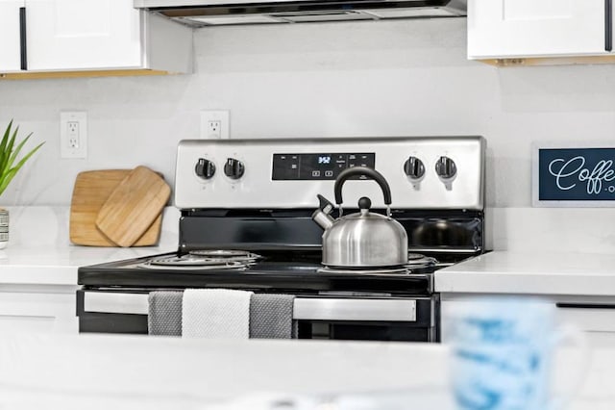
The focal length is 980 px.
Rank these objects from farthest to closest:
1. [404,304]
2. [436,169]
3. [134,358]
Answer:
1. [436,169]
2. [404,304]
3. [134,358]

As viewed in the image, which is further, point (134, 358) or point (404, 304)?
point (404, 304)

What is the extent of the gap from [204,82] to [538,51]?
1.04 metres

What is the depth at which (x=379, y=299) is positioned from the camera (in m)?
2.04

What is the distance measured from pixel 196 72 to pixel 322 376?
2033 millimetres

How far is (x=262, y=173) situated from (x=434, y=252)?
52 centimetres

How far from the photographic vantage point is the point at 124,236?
2881 mm

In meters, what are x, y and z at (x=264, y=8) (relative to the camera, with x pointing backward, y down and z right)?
(-2.55, -0.51, -0.11)

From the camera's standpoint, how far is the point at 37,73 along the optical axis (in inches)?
112

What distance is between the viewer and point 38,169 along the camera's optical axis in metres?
3.07

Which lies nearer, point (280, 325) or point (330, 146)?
point (280, 325)

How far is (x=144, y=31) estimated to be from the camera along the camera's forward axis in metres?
2.59

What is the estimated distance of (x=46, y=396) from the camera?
97 cm

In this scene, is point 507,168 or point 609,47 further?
point 507,168

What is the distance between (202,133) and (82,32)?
1.58 ft

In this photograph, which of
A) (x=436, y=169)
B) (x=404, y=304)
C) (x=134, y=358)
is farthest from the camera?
(x=436, y=169)

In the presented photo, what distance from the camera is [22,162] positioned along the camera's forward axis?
287 centimetres

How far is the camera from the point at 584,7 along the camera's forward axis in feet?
7.58

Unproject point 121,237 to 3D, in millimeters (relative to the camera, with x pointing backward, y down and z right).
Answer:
(-2881, 94, -544)

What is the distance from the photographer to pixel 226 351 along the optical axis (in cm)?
117

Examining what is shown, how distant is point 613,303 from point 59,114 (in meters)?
1.80

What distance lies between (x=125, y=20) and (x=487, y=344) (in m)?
2.07

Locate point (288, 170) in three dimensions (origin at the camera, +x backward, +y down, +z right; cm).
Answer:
(-268, -9, -5)
